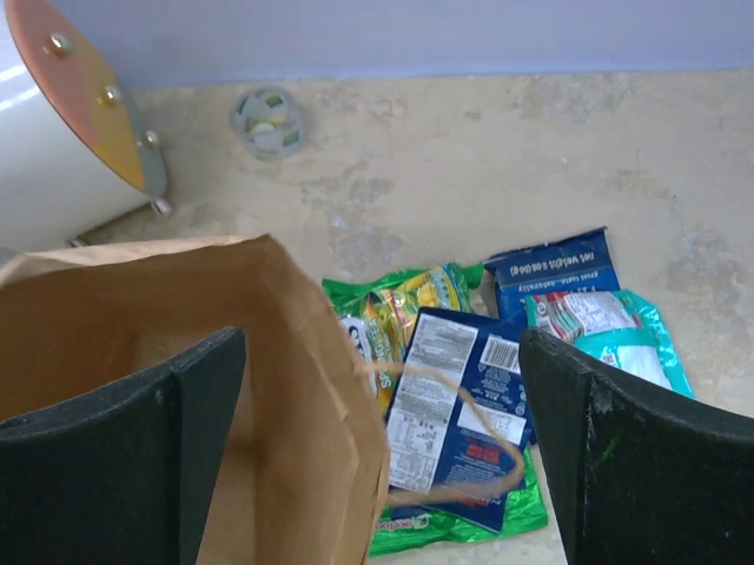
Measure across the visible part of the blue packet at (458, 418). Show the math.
Actual span ≈ 16.1 cm
Endpoints: (454, 311), (461, 481)
Span in the image = √((461 - 454)² + (481 - 311)²) = 170 px
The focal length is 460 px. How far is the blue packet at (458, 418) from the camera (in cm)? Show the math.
Depth = focal length · actual span / span in the image = 460 · 16.1 / 170 = 43.6 cm
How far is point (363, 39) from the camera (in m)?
0.635
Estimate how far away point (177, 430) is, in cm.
10.1
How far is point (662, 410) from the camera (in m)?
0.081
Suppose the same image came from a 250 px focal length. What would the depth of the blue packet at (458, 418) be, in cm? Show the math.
Depth = focal length · actual span / span in the image = 250 · 16.1 / 170 = 23.7 cm
